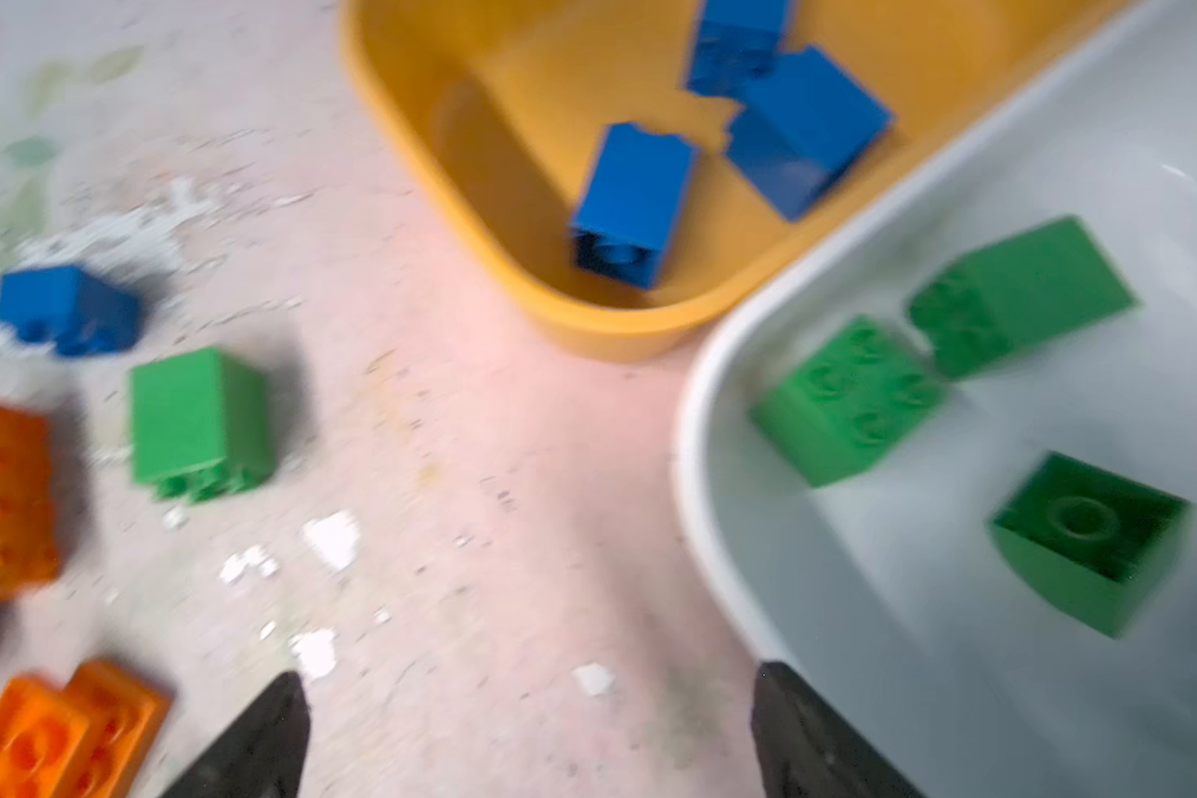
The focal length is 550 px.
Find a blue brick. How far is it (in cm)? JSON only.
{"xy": [627, 217], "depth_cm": 18.2}
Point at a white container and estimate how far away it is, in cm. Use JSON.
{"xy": [1069, 737], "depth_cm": 16.3}
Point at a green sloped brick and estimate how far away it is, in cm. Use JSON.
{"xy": [1091, 533], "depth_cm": 15.2}
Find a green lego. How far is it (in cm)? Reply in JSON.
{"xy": [1030, 288], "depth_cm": 16.6}
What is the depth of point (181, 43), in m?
0.264
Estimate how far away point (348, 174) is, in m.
0.238
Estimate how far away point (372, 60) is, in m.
0.176
